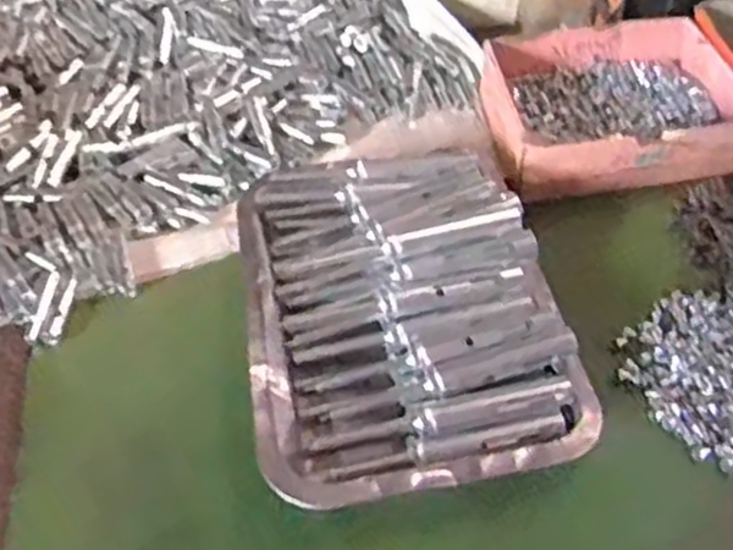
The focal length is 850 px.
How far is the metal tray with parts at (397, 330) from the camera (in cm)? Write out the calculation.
Endpoints: (249, 389), (595, 392)
Actual span ≈ 21.2 cm
Span in the image = √((595 − 249)² + (392 − 389)²) = 346 px
Distance from the camera = focal length × actual span / span in the image = 850 × 21.2 / 346 = 52.1 cm
